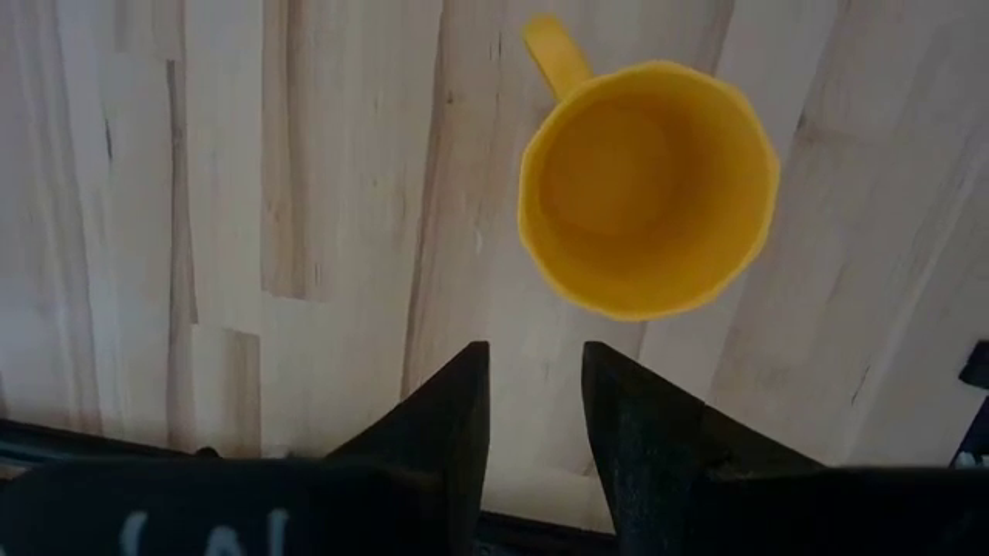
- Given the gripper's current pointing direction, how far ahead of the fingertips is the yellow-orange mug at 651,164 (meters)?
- In the gripper's forward direction, the gap from the tips to the yellow-orange mug at 651,164 measures 0.165m.
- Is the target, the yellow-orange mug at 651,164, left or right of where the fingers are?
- To center on the yellow-orange mug at 651,164, the arm must translate right.
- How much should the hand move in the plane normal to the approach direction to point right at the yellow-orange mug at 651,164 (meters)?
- In the gripper's frame, pointing the fingers straight at the yellow-orange mug at 651,164 calls for a shift of 0.068m to the right and 0.025m up.
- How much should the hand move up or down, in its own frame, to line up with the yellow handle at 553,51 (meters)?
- The TCP, moving up or down in the gripper's frame to center on the yellow handle at 553,51, needs to go 0.072m up.
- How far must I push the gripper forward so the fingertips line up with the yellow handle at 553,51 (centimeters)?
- The fingertips would draw even with the yellow handle at 553,51 after a forward move of 9.8cm.
